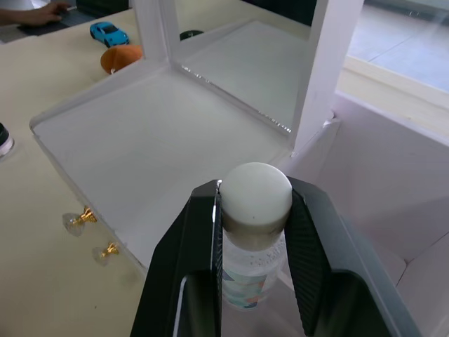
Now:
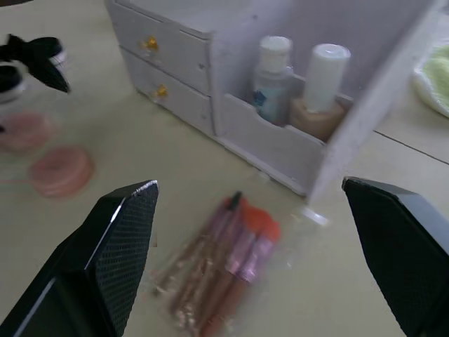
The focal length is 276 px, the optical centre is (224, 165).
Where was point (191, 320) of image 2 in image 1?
out of view
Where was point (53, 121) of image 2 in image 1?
out of view
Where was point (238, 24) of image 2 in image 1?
hidden
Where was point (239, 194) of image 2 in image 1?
out of view
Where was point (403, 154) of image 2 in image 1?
out of view
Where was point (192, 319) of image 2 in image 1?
out of view
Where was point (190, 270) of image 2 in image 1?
out of view
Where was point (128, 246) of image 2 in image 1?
on the gripper
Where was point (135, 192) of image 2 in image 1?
on the gripper
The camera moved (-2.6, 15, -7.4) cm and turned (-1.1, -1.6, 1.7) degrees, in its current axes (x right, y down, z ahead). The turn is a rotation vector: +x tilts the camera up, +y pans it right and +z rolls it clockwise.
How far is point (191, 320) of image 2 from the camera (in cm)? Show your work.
Match in image 1: out of view, so can't triangulate
Estimated depth ~ 18.3 cm
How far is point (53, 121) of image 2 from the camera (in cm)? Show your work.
Match in image 1: out of view, so can't triangulate
Estimated depth ~ 33.0 cm
